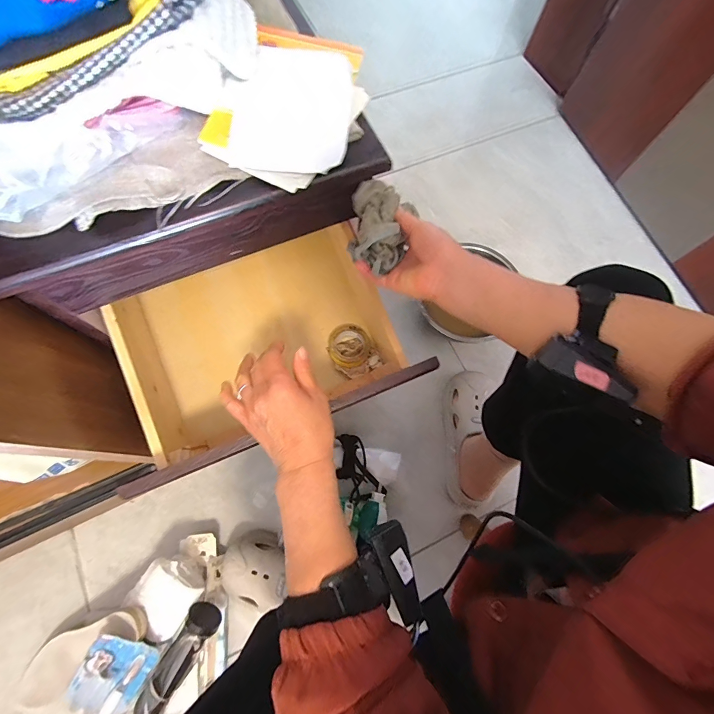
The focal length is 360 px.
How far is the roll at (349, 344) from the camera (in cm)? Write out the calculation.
Edges: (349, 323), (349, 369)
True size ≈ 6.7 cm
Size in pixels = 369 − 323 = 46 px
Distance = focal length × true size ÷ size in pixels = 360 × 6.7 ÷ 46 = 52.4 cm
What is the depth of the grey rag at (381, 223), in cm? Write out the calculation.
Edges: (379, 179), (379, 276)
True size ≈ 10.6 cm
Size in pixels = 276 − 179 = 97 px
Distance = focal length × true size ÷ size in pixels = 360 × 10.6 ÷ 97 = 39.3 cm
